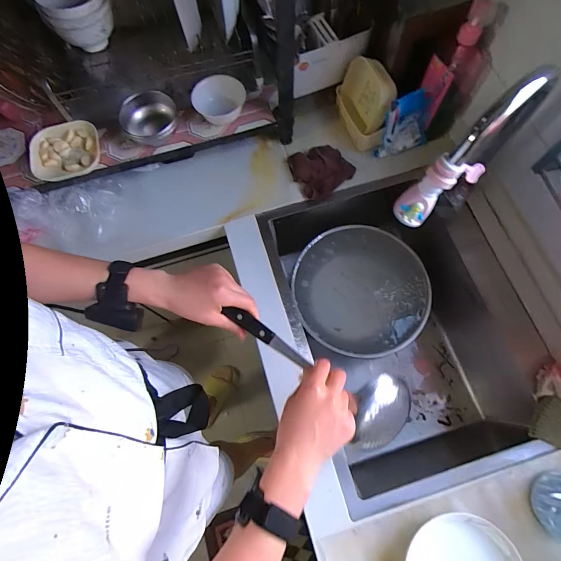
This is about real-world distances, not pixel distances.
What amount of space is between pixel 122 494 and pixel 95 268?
0.852ft

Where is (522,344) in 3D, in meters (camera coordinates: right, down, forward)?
(0.685, 0.181, 0.949)

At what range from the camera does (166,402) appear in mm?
461

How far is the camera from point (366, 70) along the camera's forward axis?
70.3cm

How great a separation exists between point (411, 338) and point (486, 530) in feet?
1.101

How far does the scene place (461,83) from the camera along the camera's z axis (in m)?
0.659

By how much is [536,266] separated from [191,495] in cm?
75.9

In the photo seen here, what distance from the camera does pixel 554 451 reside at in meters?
0.586

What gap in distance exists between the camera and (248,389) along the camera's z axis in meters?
1.407

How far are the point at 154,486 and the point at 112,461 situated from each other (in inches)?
2.31

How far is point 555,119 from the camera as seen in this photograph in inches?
22.16

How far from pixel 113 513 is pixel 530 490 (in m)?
0.645

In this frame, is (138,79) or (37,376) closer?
(37,376)

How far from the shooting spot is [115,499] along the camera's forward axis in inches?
11.76

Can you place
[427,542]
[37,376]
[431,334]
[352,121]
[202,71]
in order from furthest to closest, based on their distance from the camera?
[431,334] → [352,121] → [202,71] → [427,542] → [37,376]

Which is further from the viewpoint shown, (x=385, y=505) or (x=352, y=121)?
(x=352, y=121)

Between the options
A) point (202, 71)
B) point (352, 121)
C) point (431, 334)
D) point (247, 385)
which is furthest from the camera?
point (247, 385)

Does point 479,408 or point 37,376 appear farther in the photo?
point 479,408

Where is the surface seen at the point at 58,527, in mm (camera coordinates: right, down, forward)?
(-140, 155, 211)

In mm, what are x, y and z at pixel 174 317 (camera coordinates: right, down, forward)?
(-452, 158, 1426)

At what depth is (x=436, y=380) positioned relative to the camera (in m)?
0.808

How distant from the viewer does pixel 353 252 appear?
794 millimetres

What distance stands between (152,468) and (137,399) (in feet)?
0.229
